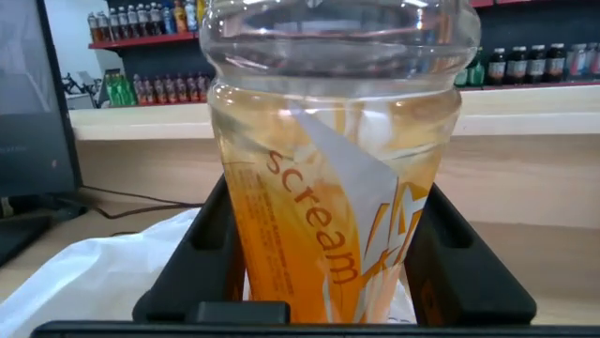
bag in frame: true
